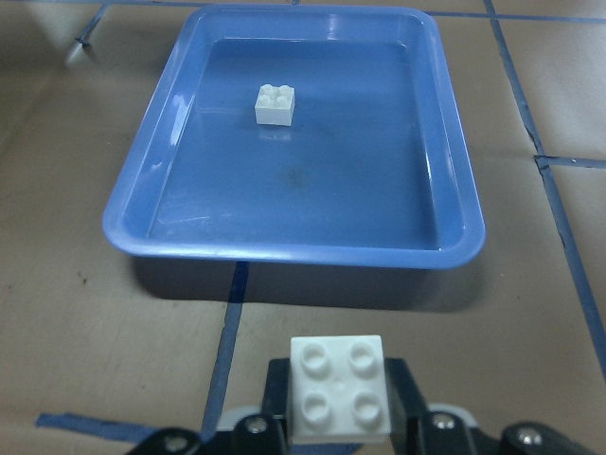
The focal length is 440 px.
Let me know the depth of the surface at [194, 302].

Roughly 300 mm.

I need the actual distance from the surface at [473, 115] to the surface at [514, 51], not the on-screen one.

Roughly 128 mm.

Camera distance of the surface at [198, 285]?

Roughly 308 mm.

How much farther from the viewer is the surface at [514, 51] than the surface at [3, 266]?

Roughly 162 mm.

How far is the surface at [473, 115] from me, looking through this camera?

Roughly 419 mm.

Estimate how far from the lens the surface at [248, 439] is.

Roughly 107 mm.

